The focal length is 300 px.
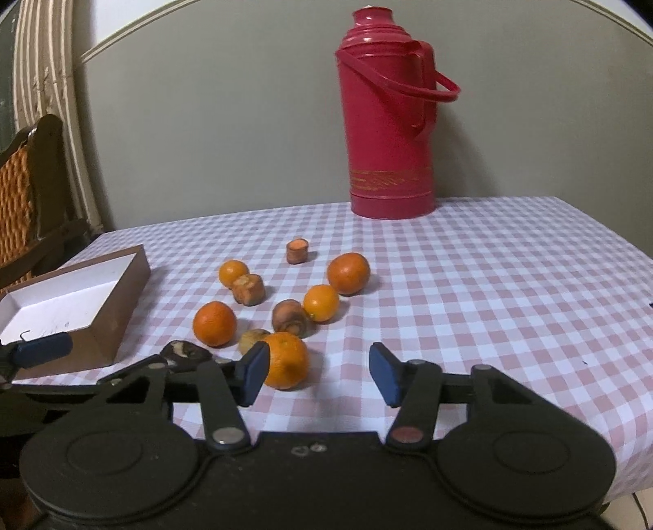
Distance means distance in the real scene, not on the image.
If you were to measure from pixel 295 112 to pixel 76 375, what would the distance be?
572 millimetres

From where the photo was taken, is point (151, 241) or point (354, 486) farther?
point (151, 241)

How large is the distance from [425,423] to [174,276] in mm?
397

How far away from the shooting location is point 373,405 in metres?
0.177

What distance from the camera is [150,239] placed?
55.4 centimetres

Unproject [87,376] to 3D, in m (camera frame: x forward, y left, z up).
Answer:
(0.214, 0.217, -0.095)

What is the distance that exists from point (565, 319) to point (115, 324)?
1.423 feet

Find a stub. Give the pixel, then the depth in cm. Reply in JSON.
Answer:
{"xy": [249, 288], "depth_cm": 29.2}

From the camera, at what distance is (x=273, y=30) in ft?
1.521

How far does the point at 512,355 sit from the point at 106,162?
0.940 metres

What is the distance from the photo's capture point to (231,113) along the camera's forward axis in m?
0.561

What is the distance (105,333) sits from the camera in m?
0.233

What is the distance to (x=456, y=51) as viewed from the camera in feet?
1.415

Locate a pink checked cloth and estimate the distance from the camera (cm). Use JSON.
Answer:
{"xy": [469, 285], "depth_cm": 27.8}

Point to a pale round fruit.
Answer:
[251, 338]

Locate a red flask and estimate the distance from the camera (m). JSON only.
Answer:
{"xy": [388, 114], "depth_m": 0.396}

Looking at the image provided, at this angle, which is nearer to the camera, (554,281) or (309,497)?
(309,497)

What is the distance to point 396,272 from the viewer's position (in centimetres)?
32.4

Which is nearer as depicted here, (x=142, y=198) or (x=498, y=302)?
(x=498, y=302)

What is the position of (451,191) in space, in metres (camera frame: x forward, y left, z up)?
(0.572, -0.275, 0.177)

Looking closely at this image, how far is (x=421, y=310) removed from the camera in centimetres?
25.7
